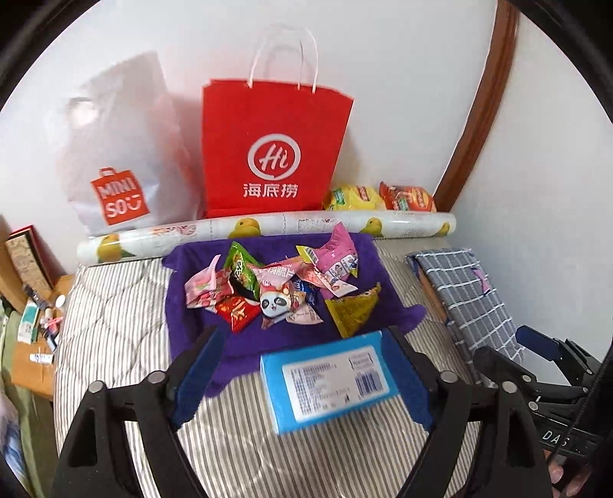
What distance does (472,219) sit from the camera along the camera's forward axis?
1.930ft

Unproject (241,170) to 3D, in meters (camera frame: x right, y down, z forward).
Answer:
(-0.097, -0.153, 0.349)

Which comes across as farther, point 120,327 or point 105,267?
point 105,267

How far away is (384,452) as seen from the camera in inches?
8.81

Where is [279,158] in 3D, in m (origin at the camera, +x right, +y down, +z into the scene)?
(-0.036, -0.169, 0.346)

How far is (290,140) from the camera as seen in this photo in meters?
0.325

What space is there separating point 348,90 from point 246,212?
1.083ft

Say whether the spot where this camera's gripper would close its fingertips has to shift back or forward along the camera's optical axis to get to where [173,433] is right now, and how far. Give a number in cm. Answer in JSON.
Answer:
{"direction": "back", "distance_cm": 8.3}

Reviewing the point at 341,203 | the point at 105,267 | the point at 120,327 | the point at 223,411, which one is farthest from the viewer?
the point at 341,203

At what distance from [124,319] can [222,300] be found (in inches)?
6.63

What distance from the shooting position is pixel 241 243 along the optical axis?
14.95 inches

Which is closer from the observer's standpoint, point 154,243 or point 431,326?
point 154,243

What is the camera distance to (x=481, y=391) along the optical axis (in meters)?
0.061

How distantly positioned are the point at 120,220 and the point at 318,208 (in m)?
0.367

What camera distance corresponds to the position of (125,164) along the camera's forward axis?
0.238 metres

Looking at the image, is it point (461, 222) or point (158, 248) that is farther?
point (461, 222)

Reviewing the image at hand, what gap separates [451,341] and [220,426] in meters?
0.404

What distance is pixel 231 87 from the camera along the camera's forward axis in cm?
23.7

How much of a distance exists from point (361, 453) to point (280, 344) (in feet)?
0.619

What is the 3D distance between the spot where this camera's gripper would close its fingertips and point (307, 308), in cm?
20.2

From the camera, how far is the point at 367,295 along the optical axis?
0.319 m

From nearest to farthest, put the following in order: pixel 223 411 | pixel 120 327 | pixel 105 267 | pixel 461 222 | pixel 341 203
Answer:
pixel 223 411, pixel 120 327, pixel 105 267, pixel 341 203, pixel 461 222

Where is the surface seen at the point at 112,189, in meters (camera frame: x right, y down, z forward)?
(-0.295, -0.118, 0.262)

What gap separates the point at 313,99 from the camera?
0.281m

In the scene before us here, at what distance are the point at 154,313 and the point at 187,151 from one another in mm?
303

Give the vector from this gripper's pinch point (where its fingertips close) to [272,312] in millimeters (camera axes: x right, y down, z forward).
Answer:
(-37, 24, 160)

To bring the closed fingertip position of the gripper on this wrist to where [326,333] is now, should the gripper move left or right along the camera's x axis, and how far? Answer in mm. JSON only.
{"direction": "right", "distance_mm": 36}
